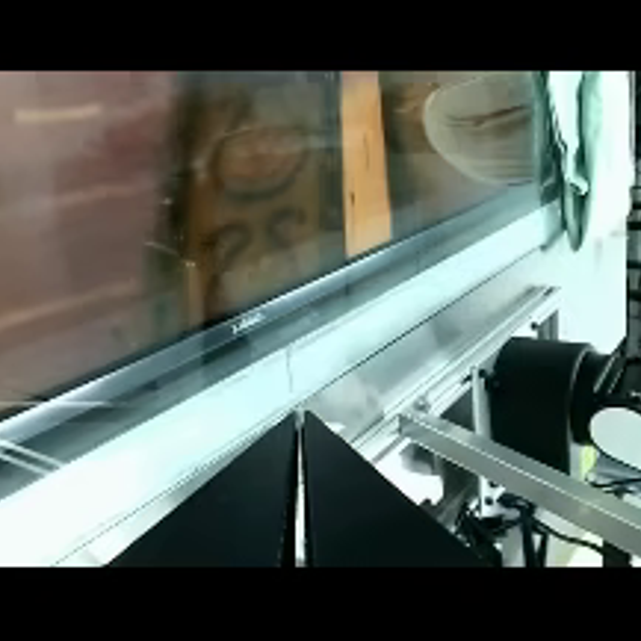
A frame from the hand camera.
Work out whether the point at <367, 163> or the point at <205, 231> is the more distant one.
The point at <367, 163>.

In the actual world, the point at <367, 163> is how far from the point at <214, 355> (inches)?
About 7.7 in.

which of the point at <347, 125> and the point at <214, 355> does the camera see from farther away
The point at <347, 125>.

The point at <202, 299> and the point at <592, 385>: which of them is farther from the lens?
The point at <592, 385>.

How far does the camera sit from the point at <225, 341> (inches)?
About 16.0 in.

